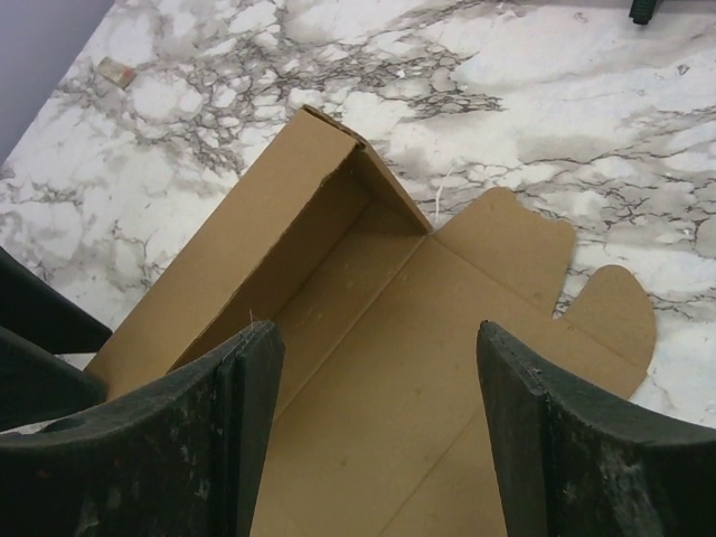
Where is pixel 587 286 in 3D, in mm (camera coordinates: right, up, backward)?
(119, -10, -242)

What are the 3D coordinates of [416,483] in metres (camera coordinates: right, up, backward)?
(0.030, -0.109, -0.242)

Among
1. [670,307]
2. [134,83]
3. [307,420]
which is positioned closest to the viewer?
[670,307]

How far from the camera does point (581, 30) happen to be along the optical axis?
0.306 meters

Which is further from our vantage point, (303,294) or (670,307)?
(303,294)

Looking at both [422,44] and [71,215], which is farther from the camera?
[71,215]

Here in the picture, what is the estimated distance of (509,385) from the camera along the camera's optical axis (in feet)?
0.343

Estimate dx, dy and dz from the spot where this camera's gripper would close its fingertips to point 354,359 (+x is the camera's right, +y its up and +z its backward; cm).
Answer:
(-0.8, -3.3, -13.5)

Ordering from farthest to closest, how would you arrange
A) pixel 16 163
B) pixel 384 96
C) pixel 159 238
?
pixel 16 163, pixel 159 238, pixel 384 96

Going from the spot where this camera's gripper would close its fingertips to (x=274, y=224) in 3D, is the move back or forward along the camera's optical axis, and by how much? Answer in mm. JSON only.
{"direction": "forward", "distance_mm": 76}

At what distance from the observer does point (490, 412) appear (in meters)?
0.127

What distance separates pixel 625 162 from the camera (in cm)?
25.9

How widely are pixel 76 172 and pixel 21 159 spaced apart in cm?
11.5

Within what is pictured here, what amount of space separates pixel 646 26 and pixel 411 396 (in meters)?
0.267

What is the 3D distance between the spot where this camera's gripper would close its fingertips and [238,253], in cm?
10.4

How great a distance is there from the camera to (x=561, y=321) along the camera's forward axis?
0.792ft

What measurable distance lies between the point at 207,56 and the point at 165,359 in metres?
0.366

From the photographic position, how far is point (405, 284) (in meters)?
0.289

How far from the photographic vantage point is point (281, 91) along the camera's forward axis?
1.358ft

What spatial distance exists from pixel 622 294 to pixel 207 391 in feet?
0.698

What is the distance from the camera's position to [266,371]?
0.135 m

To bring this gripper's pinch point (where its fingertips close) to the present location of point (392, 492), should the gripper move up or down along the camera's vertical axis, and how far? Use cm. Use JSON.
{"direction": "down", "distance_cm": 9.5}

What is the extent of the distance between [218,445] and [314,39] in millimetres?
399

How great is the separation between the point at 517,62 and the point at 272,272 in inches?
8.39

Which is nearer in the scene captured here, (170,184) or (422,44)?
(422,44)

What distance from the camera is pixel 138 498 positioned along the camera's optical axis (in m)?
0.070

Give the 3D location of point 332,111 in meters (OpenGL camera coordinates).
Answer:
(-0.019, 0.121, -0.377)
